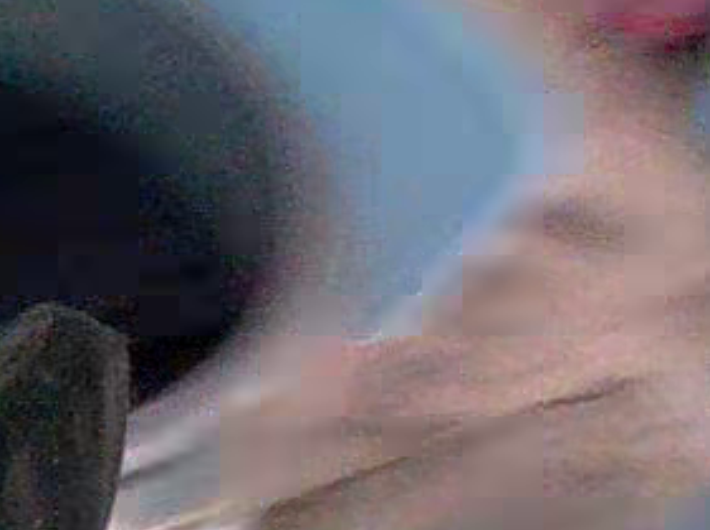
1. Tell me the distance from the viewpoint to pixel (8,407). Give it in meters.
Roughly 0.073 m from the viewpoint.
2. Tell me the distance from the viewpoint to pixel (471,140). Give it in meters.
Roughly 0.485 m from the viewpoint.
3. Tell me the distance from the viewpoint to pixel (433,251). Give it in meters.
Roughly 0.516 m from the viewpoint.
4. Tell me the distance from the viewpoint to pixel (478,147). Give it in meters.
Roughly 0.484 m from the viewpoint.
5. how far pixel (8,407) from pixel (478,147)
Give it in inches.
Around 16.7 in, point to point.
